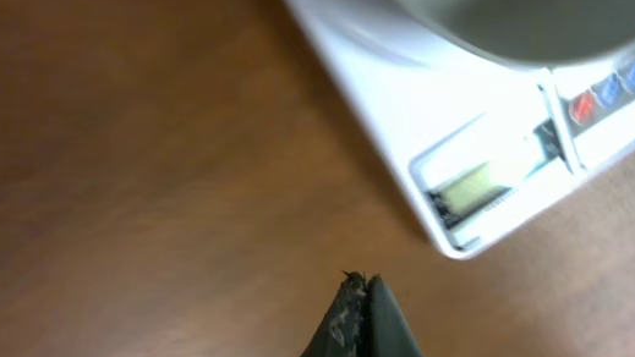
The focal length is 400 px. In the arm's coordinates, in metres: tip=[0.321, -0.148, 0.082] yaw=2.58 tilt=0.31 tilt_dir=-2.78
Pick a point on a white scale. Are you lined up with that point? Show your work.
White scale: pixel (492, 135)
Going straight down, the gripper lands at: (332, 188)
Error right in the image: about 0.068 m
Error up in the image: about 0.027 m
Image right, in the arm's axes = (cos(yaw), sin(yaw)) = (cos(2.58), sin(2.58)) = (-0.846, 0.533)
Image up, in the arm's axes = (-sin(yaw), cos(yaw)) = (-0.533, -0.846)
Move = error right * image right + error up * image up = 0.068 * (-0.846, 0.533) + 0.027 * (-0.533, -0.846) = (-0.072, 0.013) m
Target = tip + move = (0.321, -0.148) + (-0.072, 0.013) = (0.249, -0.135) m
Length of the move = sqrt((-0.072)^2 + 0.013^2) = 0.073 m
Lined up (within 0.02 m)? 0.073 >= 0.02, so no
